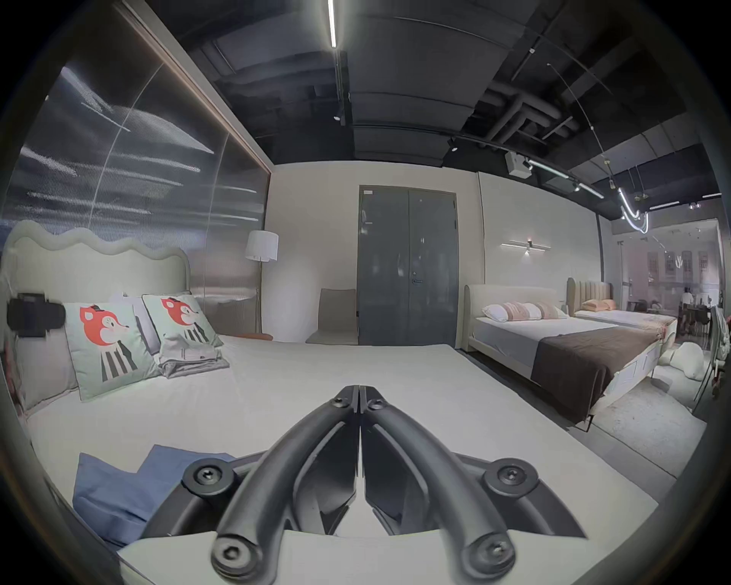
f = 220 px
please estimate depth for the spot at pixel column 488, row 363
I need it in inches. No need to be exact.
87 in

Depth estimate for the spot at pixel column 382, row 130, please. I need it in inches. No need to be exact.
86 in

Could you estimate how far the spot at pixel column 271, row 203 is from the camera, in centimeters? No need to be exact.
286 cm

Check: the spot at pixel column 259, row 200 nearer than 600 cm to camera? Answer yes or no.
Yes

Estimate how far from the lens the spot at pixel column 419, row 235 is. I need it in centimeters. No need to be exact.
290 cm

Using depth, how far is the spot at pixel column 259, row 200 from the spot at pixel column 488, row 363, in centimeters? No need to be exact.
368 cm

